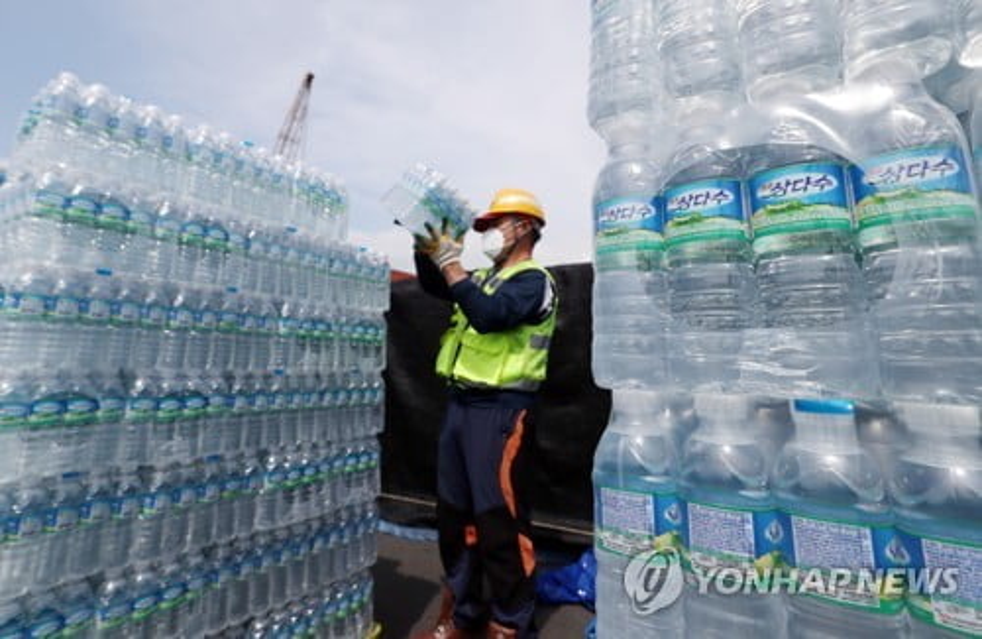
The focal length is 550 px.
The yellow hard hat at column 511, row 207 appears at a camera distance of 2193 millimetres.
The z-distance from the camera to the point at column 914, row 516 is 983 millimetres.
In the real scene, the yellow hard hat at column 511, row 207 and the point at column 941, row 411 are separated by 1529 millimetres, point to point.
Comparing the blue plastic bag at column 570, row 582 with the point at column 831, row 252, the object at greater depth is the blue plastic bag at column 570, row 582.
